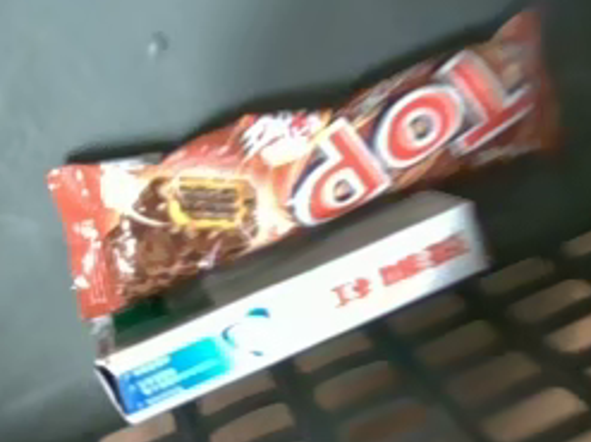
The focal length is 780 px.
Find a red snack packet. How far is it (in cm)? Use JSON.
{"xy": [281, 170], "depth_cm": 26.3}
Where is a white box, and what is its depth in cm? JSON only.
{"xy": [407, 249], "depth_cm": 24.5}
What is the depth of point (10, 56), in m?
0.25
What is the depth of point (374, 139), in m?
0.26
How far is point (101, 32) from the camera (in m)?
0.26
